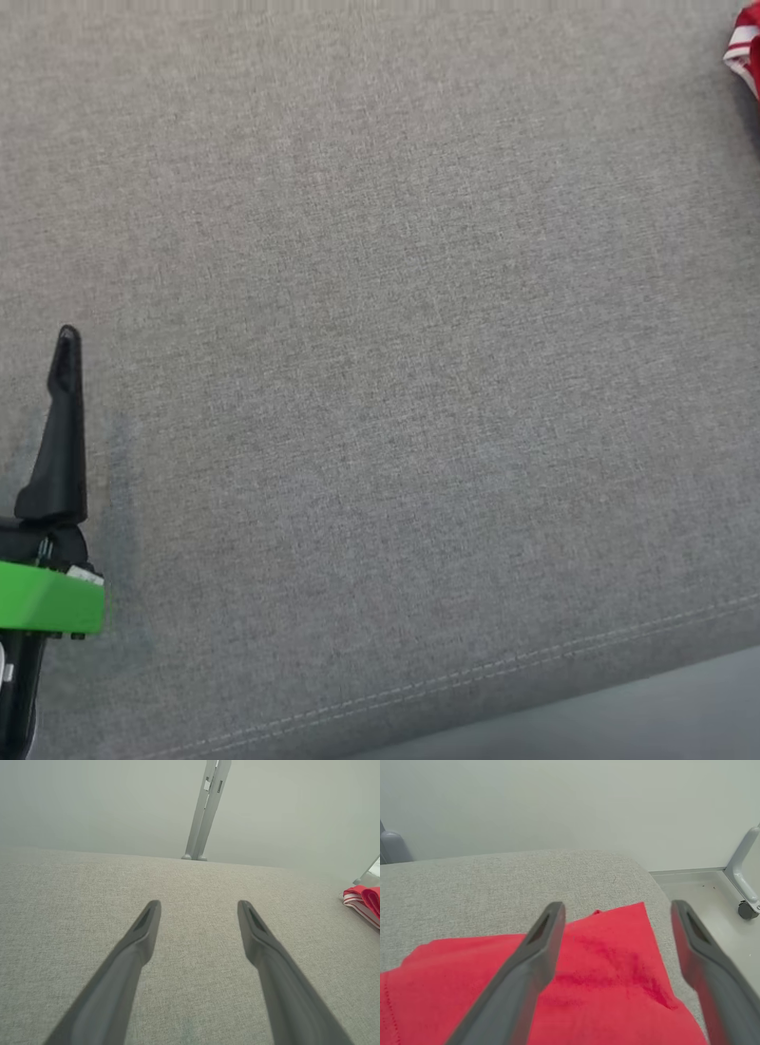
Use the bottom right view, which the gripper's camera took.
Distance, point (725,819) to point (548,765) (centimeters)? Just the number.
54.2
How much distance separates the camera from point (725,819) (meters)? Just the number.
0.734
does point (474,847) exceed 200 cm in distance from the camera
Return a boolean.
False
